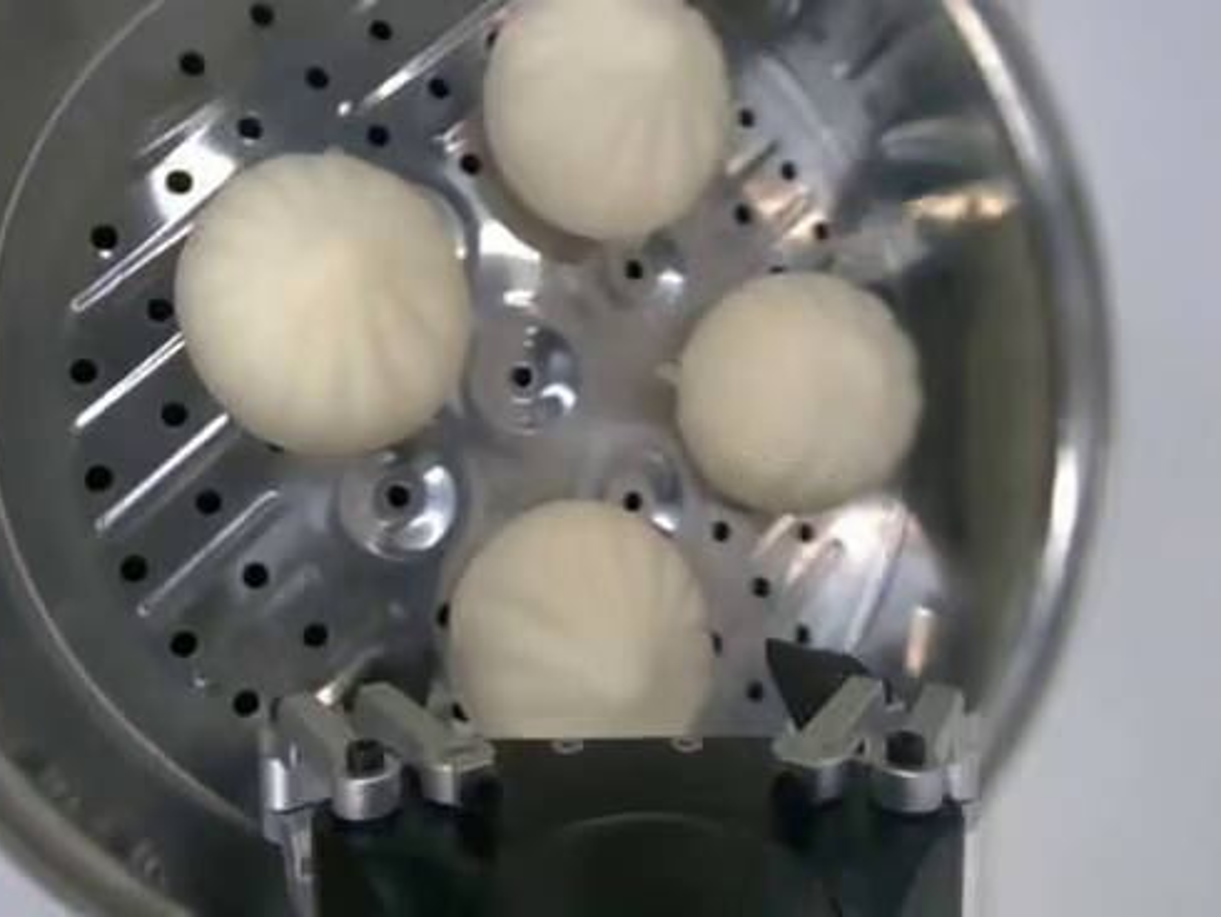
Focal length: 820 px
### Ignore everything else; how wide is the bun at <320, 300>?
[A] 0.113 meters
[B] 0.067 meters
B

